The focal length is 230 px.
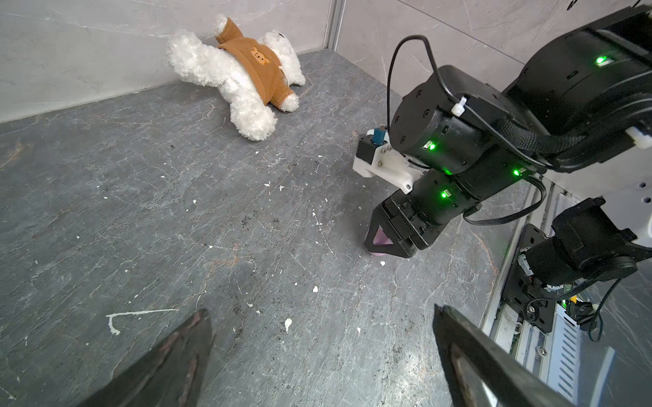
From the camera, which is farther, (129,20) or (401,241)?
(129,20)

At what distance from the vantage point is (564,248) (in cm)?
34.3

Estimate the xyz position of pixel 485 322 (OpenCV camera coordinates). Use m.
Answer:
(0.232, 0.177, 0.332)

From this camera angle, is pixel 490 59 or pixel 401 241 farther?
pixel 490 59

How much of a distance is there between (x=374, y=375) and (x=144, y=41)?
0.661m

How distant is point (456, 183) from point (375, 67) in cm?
66.1

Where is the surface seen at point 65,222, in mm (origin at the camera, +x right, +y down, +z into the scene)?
(-337, 36, 294)

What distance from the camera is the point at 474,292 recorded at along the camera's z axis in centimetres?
35.6

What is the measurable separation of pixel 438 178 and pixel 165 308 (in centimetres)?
33.7

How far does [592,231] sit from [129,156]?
2.245ft

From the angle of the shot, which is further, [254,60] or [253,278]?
[254,60]

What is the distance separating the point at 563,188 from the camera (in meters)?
0.580

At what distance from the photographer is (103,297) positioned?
0.257m

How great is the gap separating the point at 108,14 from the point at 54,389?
0.512 meters

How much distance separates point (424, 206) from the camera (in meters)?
0.261

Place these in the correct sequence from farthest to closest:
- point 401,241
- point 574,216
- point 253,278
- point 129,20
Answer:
1. point 129,20
2. point 574,216
3. point 253,278
4. point 401,241

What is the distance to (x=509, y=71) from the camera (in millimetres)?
549

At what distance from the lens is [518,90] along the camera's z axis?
0.201 m

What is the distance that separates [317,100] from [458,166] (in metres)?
0.452

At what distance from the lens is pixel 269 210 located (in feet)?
1.202

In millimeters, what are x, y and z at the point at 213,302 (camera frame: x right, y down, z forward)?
(-137, 124, 276)

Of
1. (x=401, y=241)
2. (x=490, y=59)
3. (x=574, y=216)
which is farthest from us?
(x=490, y=59)

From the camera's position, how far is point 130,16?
16.40 inches
